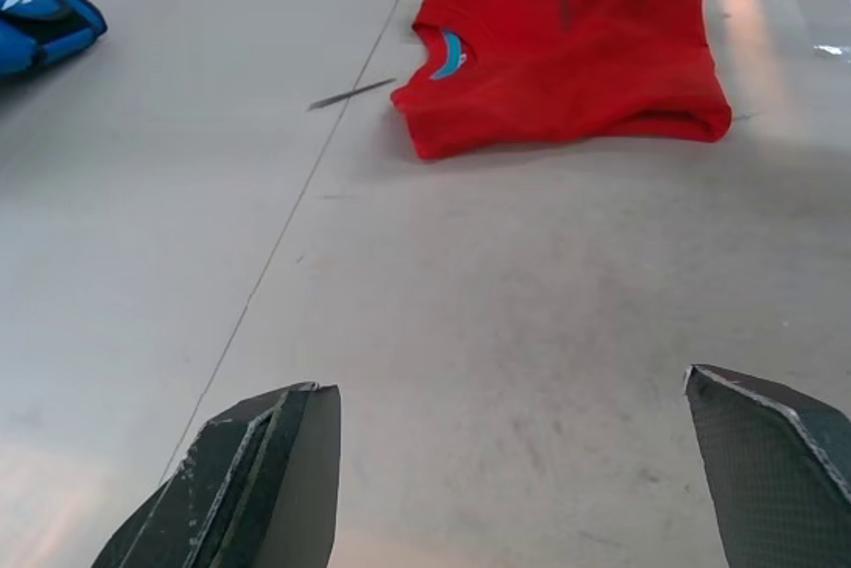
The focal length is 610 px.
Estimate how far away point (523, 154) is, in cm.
39.7
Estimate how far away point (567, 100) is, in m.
0.41
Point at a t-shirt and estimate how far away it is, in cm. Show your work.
Pixel: (565, 73)
Edges: (410, 79), (711, 59)
Apparent size = √((711 − 410)² + (79 − 59)²) = 302 px
Real size ≈ 22.0 cm
Distance from the camera = focal length × real size / apparent size = 610 × 22.0 / 302 = 44.4 cm
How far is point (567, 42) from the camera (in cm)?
46.9
